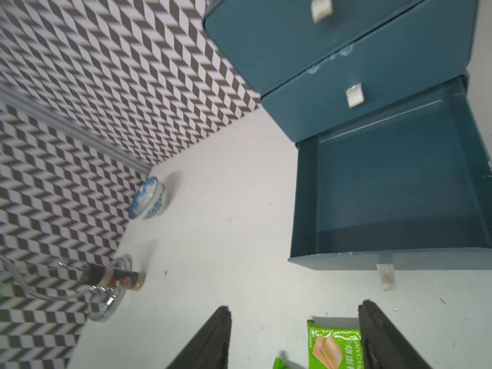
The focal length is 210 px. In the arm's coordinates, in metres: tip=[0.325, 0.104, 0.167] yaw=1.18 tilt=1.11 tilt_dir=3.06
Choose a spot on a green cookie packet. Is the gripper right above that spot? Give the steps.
Green cookie packet: at (335, 351)
Spot straight below the gripper: (365, 322)
Gap right in the image ≈ -0.033 m
Gap up in the image ≈ -0.024 m
Image right, in the arm's axes = (cos(yaw), sin(yaw)) = (cos(1.18), sin(1.18)) = (0.381, 0.925)
Image up, in the arm's axes = (-sin(yaw), cos(yaw)) = (-0.925, 0.381)
Move = gap right * image right + gap up * image up = -0.033 * (0.381, 0.925) + (-0.024) * (-0.925, 0.381) = (0.010, -0.040) m
Target = tip + move = (0.325, 0.104) + (0.010, -0.040) = (0.335, 0.064) m
Length of the move = sqrt(0.010^2 + (-0.040)^2) = 0.041 m
Lined up (within 0.02 m)? 0.041 >= 0.02, so no
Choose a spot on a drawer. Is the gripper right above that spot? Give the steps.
Drawer: at (415, 53)
Spot straight below the gripper: (365, 322)
Gap right in the image ≈ 0.102 m
Gap up in the image ≈ 0.182 m
Image right, in the arm's axes = (cos(yaw), sin(yaw)) = (cos(1.18), sin(1.18)) = (0.381, 0.925)
Image up, in the arm's axes = (-sin(yaw), cos(yaw)) = (-0.925, 0.381)
Move = gap right * image right + gap up * image up = 0.102 * (0.381, 0.925) + 0.182 * (-0.925, 0.381) = (-0.129, 0.164) m
Target = tip + move = (0.325, 0.104) + (-0.129, 0.164) = (0.196, 0.268) m
Length of the move = sqrt((-0.129)^2 + 0.164^2) = 0.209 m
Lined up (within 0.02 m)? 0.209 >= 0.02, so no
